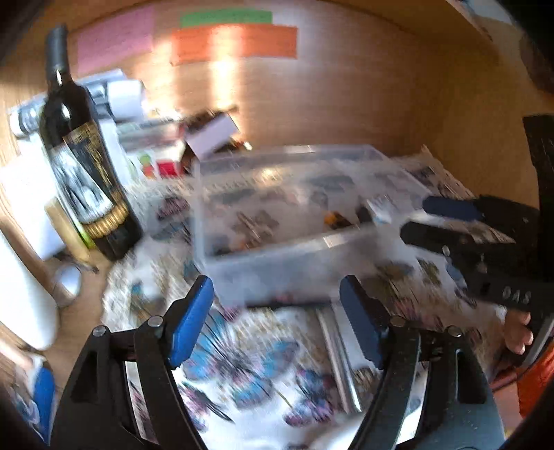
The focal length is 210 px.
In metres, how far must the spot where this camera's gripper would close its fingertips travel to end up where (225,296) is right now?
0.057

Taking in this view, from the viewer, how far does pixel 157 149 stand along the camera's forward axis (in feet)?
0.729

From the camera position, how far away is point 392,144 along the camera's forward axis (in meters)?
0.457

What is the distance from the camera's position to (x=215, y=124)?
264mm

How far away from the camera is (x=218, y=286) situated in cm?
14.4

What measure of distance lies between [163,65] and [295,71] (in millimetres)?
222

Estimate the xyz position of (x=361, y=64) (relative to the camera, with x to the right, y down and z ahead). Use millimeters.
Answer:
(166, -315, 308)

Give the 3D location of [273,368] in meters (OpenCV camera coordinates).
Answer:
(-0.003, 0.114, 0.140)

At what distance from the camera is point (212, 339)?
0.153 m

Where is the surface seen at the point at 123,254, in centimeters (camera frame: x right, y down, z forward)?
(-19.0, 3.8, 20.9)

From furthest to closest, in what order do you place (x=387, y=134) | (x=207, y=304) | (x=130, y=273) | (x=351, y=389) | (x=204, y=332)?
1. (x=387, y=134)
2. (x=130, y=273)
3. (x=204, y=332)
4. (x=351, y=389)
5. (x=207, y=304)

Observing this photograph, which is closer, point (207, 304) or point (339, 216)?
point (207, 304)

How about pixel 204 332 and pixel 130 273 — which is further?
pixel 130 273

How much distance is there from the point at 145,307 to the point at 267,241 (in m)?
0.150

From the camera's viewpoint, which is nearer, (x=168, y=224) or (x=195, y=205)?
(x=195, y=205)

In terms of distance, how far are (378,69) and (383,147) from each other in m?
0.201

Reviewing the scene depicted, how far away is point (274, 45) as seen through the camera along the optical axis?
0.847 ft

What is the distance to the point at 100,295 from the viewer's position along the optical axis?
17.3 centimetres

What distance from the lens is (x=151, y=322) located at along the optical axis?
0.069 m

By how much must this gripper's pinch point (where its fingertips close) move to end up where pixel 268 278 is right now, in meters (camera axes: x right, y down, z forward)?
(-0.007, 0.006, 0.027)

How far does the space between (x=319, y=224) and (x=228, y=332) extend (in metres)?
0.167

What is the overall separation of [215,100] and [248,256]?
0.292 meters

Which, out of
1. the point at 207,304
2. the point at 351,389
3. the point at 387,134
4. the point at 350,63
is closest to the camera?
the point at 207,304

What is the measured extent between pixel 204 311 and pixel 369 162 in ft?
0.999

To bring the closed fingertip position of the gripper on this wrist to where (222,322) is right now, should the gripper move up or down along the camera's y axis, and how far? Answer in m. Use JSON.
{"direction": "down", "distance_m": 0.050}

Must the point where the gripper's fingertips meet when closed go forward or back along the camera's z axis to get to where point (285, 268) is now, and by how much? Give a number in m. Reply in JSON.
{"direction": "forward", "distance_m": 0.023}

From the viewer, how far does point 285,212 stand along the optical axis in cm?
27.9
